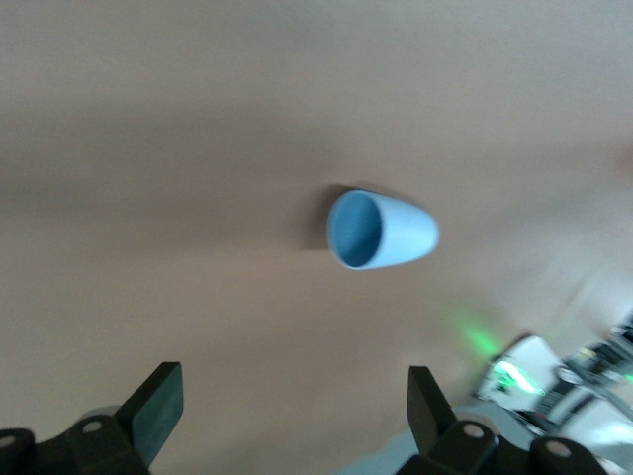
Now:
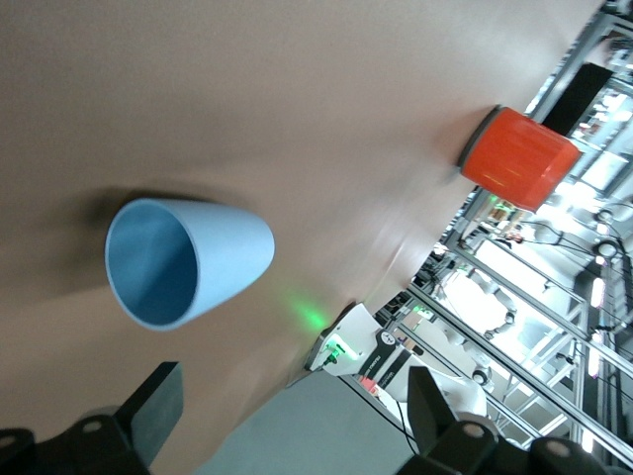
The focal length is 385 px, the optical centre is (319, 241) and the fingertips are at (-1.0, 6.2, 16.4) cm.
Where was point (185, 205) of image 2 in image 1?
[379, 195]
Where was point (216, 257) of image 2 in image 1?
[396, 230]
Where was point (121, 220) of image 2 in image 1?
[341, 201]
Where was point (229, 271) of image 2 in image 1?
[404, 244]
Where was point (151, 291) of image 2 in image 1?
[355, 249]
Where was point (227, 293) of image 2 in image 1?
[401, 259]
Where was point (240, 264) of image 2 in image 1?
[412, 242]
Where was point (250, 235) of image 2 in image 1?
[419, 223]
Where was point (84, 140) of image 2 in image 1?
[326, 156]
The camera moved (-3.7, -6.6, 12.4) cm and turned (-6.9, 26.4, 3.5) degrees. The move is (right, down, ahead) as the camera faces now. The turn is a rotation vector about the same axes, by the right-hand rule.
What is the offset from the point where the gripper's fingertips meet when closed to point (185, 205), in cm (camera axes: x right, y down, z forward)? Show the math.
In image 1: (379, 195)
Lens distortion: small
Corrected for the turn = (379, 195) rotated by (6.9, -26.4, -3.5) degrees = (192, 145)
Shift in y = 145 - 205 = -60 px
Pixels from centre = 145 - 241 = -96 px
Depth = (focal length · move down - pixels from centre · move ahead) / shift = (385 · (-6.6) - (-96) · 12.4) / (-60) = (-2541 - (-1190.4)) / (-60) = -1350.6 / (-60) = 22.5 cm
Right of the camera = (x - centre x) · depth / focal length = (185 - 319) · 22.5 / 385 = -7.8 cm
Down from the camera = (y - centre y) · depth / focal length = (205 - 241) · 22.5 / 385 = -2.1 cm
Offset = (right, down, depth) - fingertips = (-7.8, -2.1, 22.5) - (-1.0, 6.2, 16.4) = (-6.8, -8.3, 6.1) cm
Would closing now pinch that exact spot? no
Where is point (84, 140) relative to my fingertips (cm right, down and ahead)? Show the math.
In image 1: (326, 156)
Lens distortion: too large to triangulate
Depth ≈ 19.2 cm
Right of the camera ≈ -11.9 cm
Down from the camera ≈ -5.1 cm
Offset = (right, down, depth) - fingertips = (-11.9, -5.1, 19.2) - (-1.0, 6.2, 16.4) = (-10.9, -11.3, 2.8) cm
Would closing now pinch that exact spot? no
